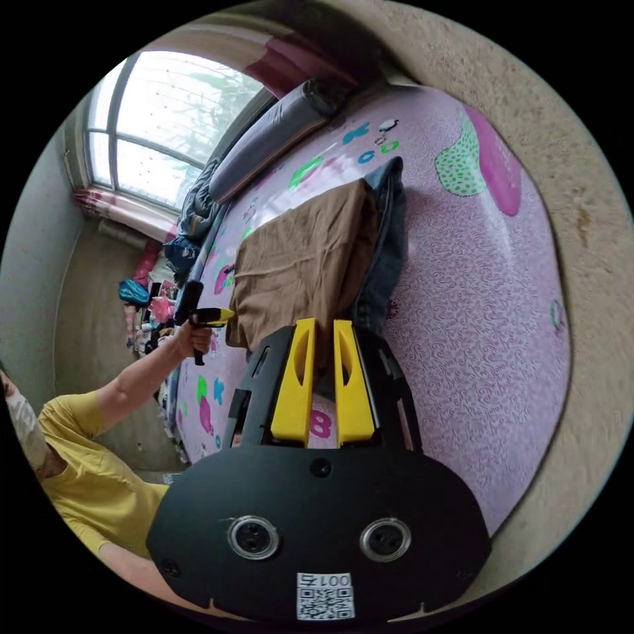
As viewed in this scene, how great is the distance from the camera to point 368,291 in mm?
151

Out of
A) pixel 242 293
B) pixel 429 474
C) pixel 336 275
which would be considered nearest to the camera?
pixel 429 474

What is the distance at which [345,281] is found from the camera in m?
0.146

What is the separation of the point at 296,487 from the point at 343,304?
0.124 meters

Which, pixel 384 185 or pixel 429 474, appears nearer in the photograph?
pixel 429 474

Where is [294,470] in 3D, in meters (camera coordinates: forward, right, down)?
(0.043, -0.007, 0.042)

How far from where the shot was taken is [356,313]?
14.9cm

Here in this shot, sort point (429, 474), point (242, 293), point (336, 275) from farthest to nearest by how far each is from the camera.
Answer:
point (242, 293), point (336, 275), point (429, 474)

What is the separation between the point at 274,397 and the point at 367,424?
0.125 feet

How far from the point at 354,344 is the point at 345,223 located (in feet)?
0.354

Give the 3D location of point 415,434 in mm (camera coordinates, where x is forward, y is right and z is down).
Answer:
(57, 37, 42)

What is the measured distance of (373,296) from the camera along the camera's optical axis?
0.152 metres

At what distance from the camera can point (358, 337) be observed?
10.0 centimetres

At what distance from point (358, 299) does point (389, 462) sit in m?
0.122

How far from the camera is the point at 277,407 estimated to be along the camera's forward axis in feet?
0.222

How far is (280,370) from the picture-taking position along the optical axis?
0.082 m

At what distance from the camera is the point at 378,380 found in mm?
76

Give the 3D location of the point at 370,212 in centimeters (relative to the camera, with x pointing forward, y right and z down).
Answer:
(15.5, 4.9, -10.5)

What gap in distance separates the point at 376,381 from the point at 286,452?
47 mm

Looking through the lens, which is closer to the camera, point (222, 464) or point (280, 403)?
point (222, 464)

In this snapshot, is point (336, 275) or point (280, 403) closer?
point (280, 403)

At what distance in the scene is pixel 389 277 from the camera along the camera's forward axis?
15.6 cm
